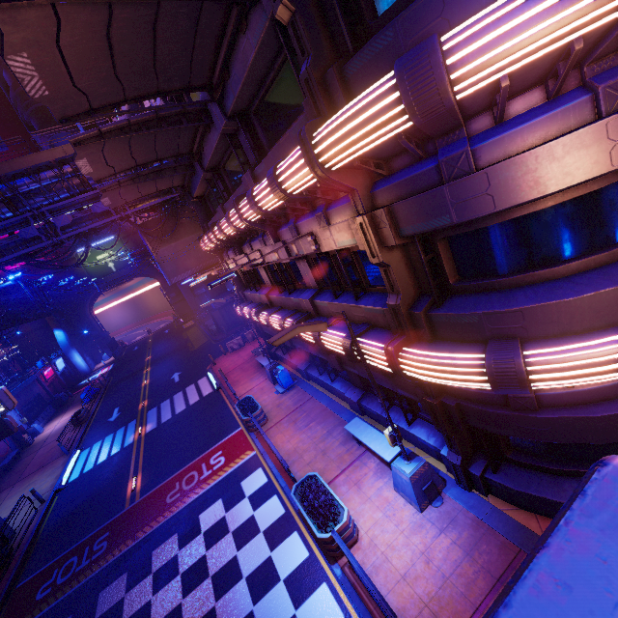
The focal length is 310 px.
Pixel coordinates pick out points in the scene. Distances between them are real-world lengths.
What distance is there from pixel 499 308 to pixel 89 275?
62.9 m

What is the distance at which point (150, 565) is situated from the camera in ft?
35.1

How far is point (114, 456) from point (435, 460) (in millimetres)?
19493

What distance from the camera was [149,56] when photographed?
22.5 feet

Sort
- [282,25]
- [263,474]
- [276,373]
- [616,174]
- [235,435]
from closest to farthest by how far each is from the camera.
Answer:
[616,174] < [282,25] < [263,474] < [235,435] < [276,373]

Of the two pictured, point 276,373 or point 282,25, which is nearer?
point 282,25

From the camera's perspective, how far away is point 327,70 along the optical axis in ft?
18.0

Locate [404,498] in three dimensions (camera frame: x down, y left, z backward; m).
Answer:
(5.39, -2.70, -8.78)

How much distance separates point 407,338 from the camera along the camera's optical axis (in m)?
6.91

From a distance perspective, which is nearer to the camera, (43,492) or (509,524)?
(509,524)

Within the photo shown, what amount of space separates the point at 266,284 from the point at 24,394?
34.8 metres

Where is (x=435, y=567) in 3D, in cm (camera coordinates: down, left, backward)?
(587, -289, -703)

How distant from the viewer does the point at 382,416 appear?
11.2 meters

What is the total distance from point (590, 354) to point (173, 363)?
3512 centimetres

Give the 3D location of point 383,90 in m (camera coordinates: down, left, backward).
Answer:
(-2.99, -1.02, -4.23)

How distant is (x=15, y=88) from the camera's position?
44656 millimetres

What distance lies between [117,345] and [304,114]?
6220cm

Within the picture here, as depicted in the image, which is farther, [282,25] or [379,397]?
[379,397]

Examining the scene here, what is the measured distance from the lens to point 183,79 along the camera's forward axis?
26.9 feet

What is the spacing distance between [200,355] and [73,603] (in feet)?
72.7

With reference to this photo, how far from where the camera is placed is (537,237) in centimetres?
525

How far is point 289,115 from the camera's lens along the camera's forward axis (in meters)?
8.11

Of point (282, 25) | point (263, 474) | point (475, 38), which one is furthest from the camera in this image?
point (263, 474)
